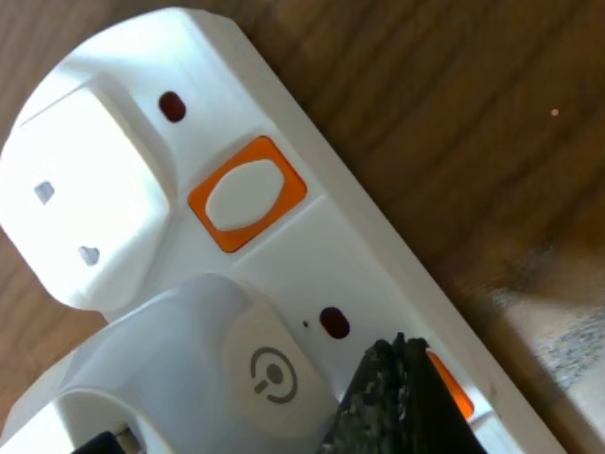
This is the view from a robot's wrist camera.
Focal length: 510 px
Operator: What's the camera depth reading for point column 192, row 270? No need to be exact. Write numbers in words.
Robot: Twelve centimetres.
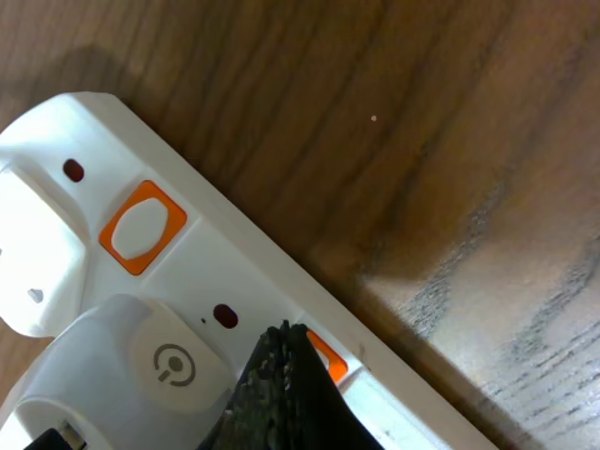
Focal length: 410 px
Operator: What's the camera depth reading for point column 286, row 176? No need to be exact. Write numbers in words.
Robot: Twelve centimetres.
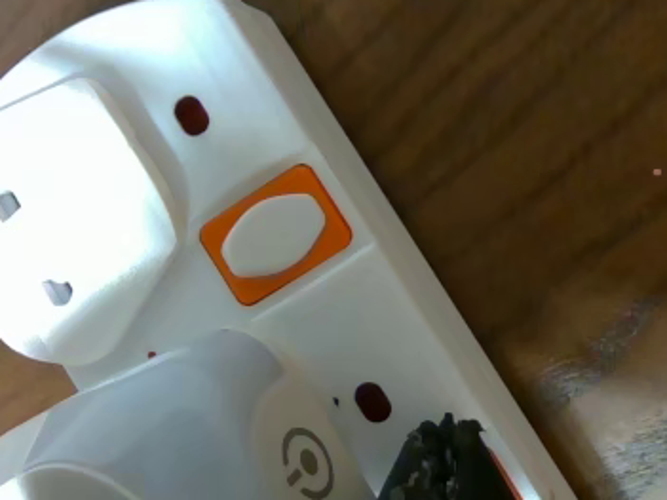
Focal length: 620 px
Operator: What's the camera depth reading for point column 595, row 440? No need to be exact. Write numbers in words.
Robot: Twelve centimetres.
